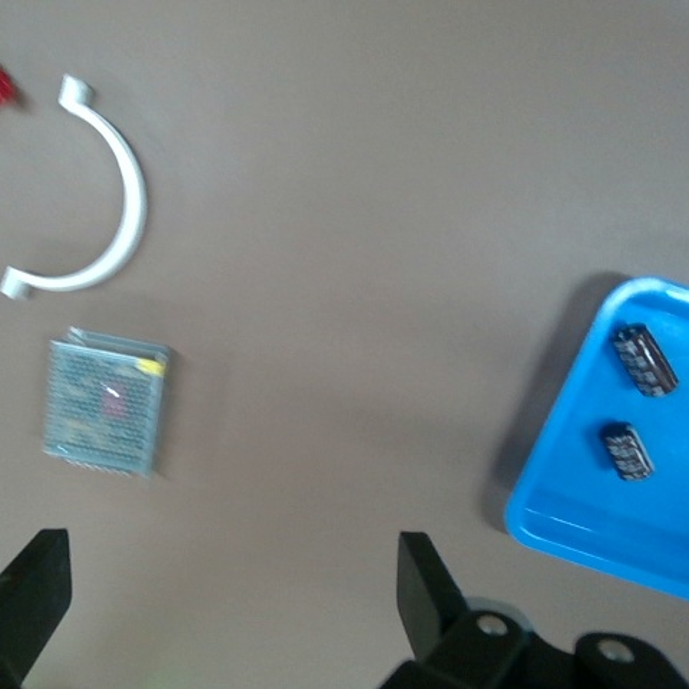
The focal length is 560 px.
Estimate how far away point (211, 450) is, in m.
0.549
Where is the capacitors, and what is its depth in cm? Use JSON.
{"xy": [627, 448], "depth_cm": 49.0}
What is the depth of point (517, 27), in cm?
44.8
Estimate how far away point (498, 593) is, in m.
0.564
